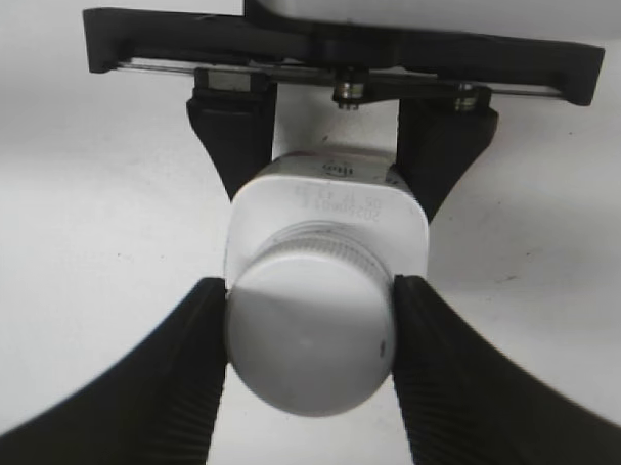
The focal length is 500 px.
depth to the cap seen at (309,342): 0.11m.
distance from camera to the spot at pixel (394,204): 0.13m.
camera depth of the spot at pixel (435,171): 0.16m.
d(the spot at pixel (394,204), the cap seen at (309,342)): 0.05m.
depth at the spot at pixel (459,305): 0.24m.
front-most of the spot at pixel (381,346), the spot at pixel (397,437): The spot at pixel (381,346).
